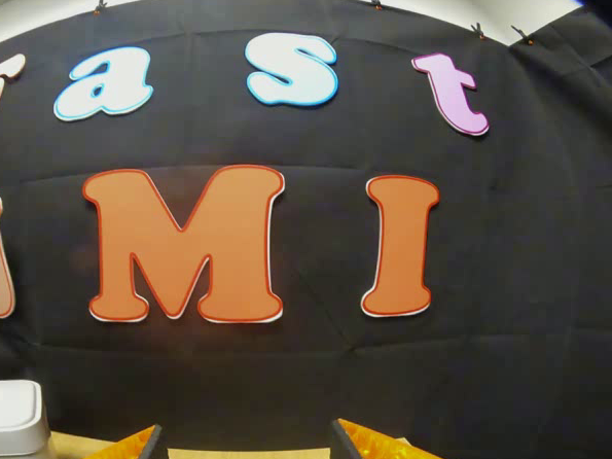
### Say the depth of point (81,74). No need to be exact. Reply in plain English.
The estimated depth of point (81,74) from the camera is 0.53 metres.

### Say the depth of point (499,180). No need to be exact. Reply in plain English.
The estimated depth of point (499,180) from the camera is 0.72 metres.

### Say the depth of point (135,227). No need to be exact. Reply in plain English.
The estimated depth of point (135,227) from the camera is 0.53 metres.

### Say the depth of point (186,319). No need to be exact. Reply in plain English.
The estimated depth of point (186,319) from the camera is 0.55 metres.

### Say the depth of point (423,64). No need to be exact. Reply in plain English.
The estimated depth of point (423,64) from the camera is 0.72 metres.

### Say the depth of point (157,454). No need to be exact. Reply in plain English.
The estimated depth of point (157,454) from the camera is 0.10 metres.

